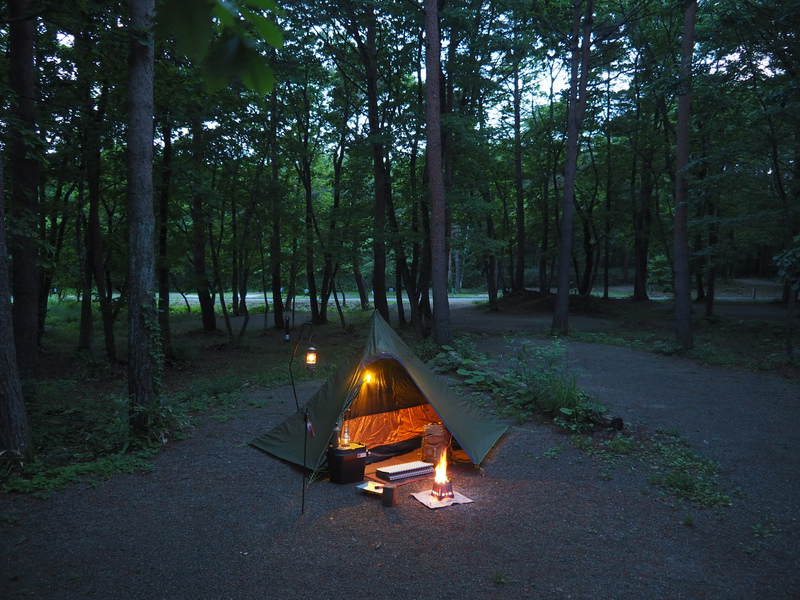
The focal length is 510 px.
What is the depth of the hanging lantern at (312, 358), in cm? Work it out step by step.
Edge pixels: (312, 346), (310, 370)
Actual size ≈ 24.1 cm
Size in the image = √((312 − 310)² + (370 − 346)²) = 24 px
Distance = focal length × actual size ÷ size in the image = 510 × 24.1 ÷ 24 = 512.1 cm
